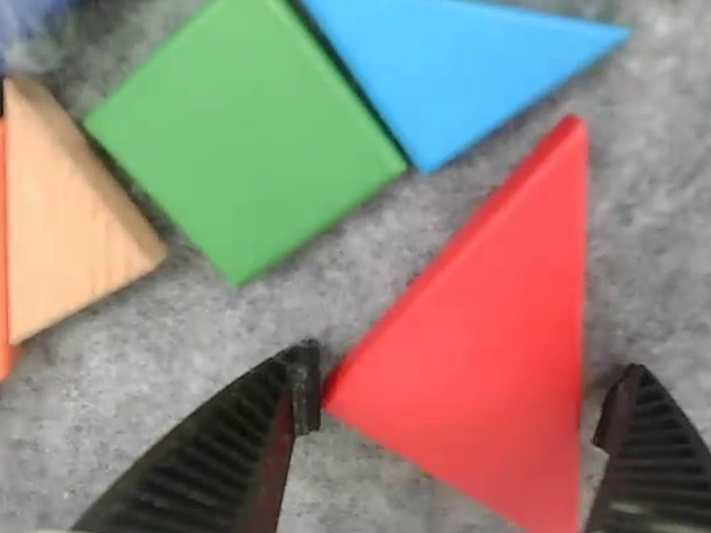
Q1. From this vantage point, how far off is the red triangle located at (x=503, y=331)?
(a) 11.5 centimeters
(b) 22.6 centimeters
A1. a

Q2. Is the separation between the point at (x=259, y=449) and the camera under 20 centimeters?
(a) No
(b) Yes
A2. b

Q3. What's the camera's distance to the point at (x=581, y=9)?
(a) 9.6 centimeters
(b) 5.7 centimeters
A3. a

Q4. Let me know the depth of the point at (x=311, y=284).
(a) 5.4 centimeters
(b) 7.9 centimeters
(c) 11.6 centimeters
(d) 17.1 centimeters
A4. c

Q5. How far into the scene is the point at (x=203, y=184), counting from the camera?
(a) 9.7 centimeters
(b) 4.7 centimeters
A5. a

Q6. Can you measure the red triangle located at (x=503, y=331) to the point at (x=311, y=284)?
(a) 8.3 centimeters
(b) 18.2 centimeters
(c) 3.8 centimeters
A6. c

